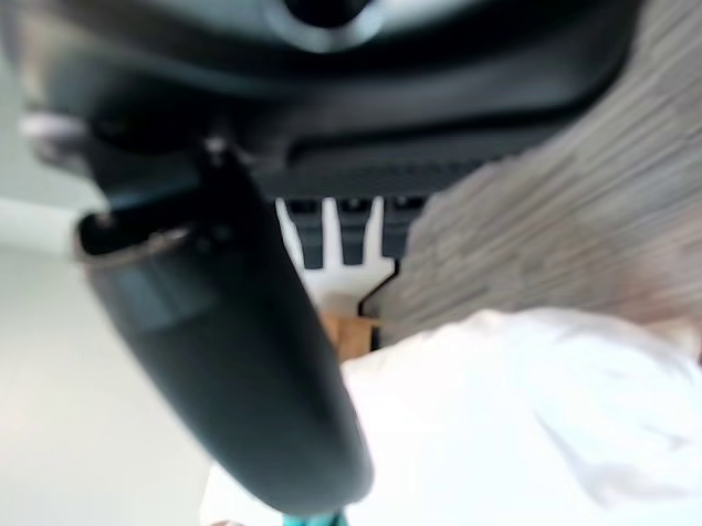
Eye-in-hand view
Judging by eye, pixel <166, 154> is 2.0 inches from the camera.
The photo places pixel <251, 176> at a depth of 2.4 inches.
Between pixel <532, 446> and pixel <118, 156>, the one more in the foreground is pixel <118, 156>.
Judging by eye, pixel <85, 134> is 1.9 inches from the camera.
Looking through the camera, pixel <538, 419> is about 12.4 inches away.
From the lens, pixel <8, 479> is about 41.2 inches away.
